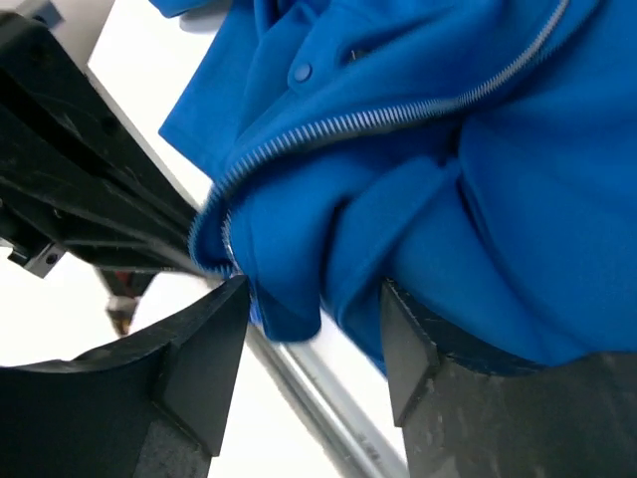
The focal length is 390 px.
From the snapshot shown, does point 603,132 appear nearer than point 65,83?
No

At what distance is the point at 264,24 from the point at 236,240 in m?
0.245

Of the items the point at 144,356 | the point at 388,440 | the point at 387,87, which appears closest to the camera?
the point at 144,356

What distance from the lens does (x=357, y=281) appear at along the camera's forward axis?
15.0cm

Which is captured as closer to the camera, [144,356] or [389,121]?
[144,356]

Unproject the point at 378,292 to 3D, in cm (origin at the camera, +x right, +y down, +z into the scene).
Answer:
(2.0, 2.2, 15.0)

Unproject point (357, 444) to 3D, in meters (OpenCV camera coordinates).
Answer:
(0.022, 0.147, 0.274)

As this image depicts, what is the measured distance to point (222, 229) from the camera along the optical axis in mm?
162

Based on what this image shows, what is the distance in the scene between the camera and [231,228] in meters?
0.154

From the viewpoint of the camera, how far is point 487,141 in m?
0.218

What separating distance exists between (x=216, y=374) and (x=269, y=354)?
0.744ft

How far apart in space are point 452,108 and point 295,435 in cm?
25.6

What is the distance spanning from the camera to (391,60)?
0.179 m

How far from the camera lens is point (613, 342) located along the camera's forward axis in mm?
183

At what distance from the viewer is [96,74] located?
520mm

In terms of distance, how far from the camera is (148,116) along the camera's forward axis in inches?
17.51

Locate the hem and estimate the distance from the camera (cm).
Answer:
[289, 289], 14.9 cm

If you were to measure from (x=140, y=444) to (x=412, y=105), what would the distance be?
16.5 cm
